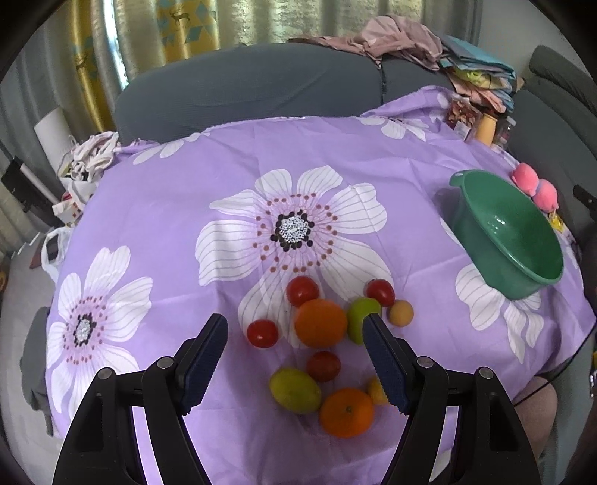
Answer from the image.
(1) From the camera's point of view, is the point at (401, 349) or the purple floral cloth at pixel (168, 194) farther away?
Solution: The purple floral cloth at pixel (168, 194).
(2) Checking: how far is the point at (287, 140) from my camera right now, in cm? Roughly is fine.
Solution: 40 cm.
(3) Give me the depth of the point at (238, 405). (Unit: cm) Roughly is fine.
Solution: 15 cm.
